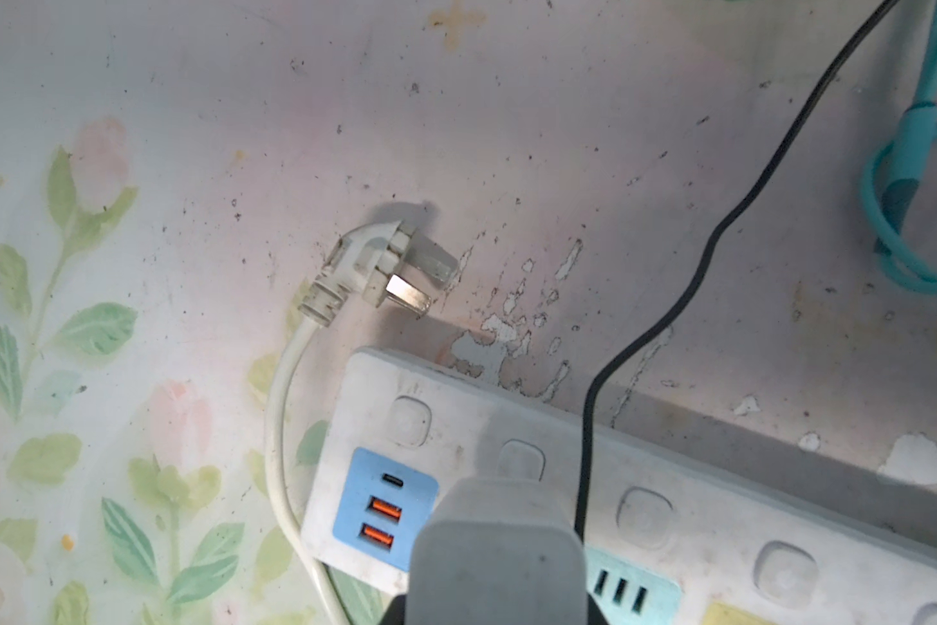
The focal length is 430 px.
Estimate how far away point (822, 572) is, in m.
0.129
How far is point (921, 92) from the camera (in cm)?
13.5
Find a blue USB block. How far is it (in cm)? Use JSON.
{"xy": [389, 495], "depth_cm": 15.7}
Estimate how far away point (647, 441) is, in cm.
15.3
